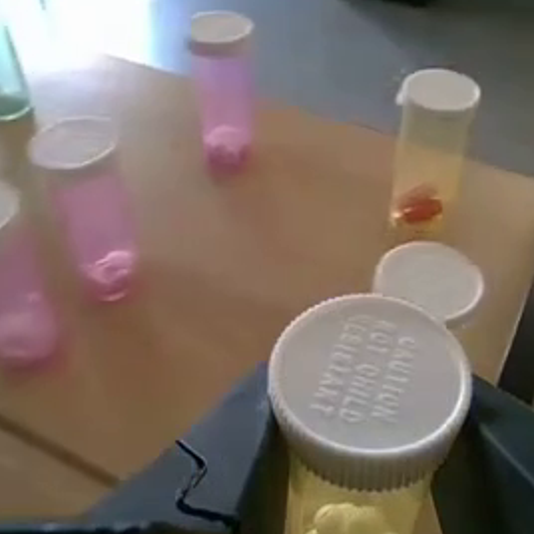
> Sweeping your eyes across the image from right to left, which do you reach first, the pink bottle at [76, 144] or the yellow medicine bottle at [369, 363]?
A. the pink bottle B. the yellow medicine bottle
B
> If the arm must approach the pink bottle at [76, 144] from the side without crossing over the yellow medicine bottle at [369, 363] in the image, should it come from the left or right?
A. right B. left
B
